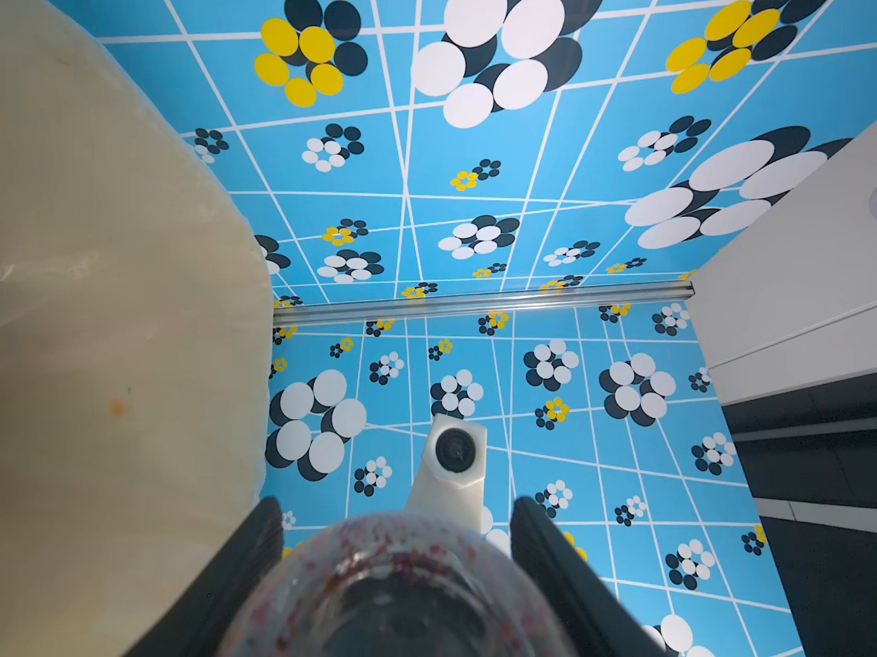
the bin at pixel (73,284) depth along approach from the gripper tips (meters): 0.135
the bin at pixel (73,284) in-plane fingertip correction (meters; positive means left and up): [+0.185, +0.004]
